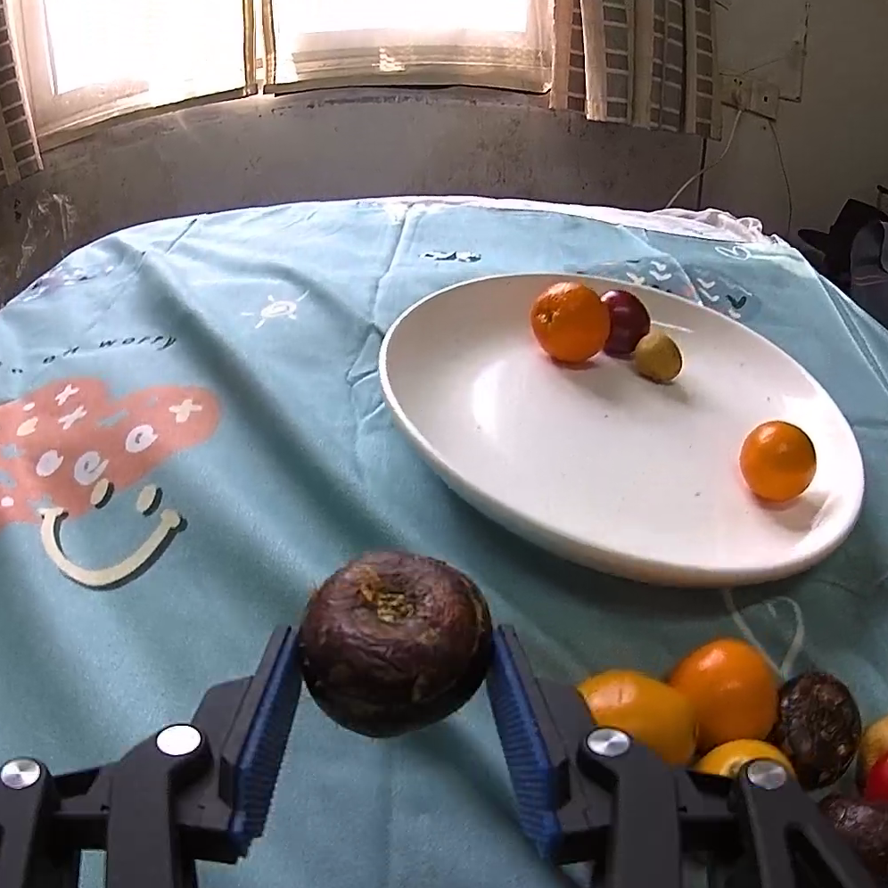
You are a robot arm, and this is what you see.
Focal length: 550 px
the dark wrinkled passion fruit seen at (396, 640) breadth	40 mm
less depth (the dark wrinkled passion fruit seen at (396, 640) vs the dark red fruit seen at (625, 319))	the dark wrinkled passion fruit
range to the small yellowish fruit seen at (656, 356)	280 mm
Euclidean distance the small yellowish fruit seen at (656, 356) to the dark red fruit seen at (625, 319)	32 mm
